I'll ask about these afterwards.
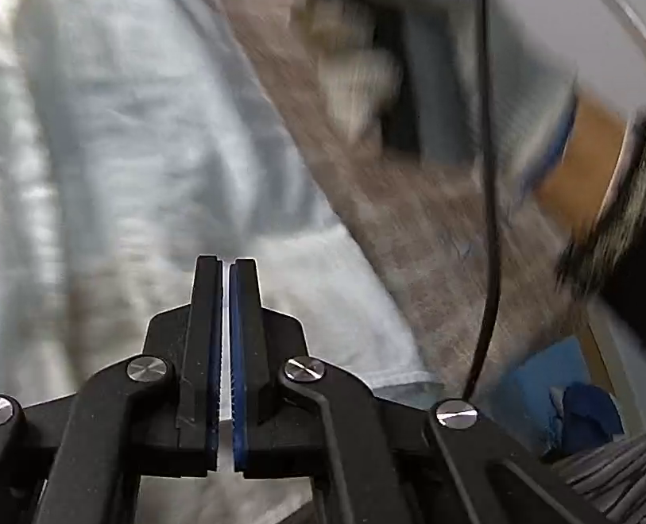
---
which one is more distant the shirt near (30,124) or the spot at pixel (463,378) Ranking the shirt near (30,124) and the spot at pixel (463,378) by depth, the farther comes out as the spot at pixel (463,378).
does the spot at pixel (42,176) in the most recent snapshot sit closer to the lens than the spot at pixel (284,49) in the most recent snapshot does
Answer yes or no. yes
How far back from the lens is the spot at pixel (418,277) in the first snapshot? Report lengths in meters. The spot at pixel (418,277) in the first snapshot lies at roughly 0.279 m from the camera.
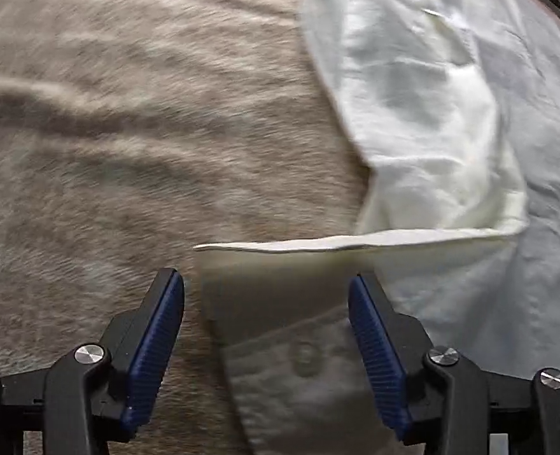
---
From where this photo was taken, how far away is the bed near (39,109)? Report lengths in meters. The bed near (39,109) lies at roughly 0.148 m from the camera.
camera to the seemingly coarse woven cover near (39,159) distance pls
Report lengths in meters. Seen from the camera, the seemingly coarse woven cover near (39,159) lies at a depth of 0.142 m.
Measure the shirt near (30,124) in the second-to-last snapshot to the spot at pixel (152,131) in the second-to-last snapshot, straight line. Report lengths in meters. As the crow flies, the shirt near (30,124) in the second-to-last snapshot to the spot at pixel (152,131) in the second-to-last snapshot is 0.058 m.
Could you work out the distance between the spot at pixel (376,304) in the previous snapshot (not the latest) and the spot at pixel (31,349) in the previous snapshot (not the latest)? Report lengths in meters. The vector from the spot at pixel (376,304) in the previous snapshot (not the latest) to the spot at pixel (31,349) in the previous snapshot (not the latest) has a length of 0.157 m.
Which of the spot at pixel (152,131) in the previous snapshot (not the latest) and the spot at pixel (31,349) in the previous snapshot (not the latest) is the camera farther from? Out of the spot at pixel (152,131) in the previous snapshot (not the latest) and the spot at pixel (31,349) in the previous snapshot (not the latest), the one further from the camera is the spot at pixel (152,131) in the previous snapshot (not the latest).
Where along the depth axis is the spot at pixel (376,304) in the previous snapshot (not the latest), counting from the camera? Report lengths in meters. The range from the camera to the spot at pixel (376,304) in the previous snapshot (not the latest) is 0.241 m.
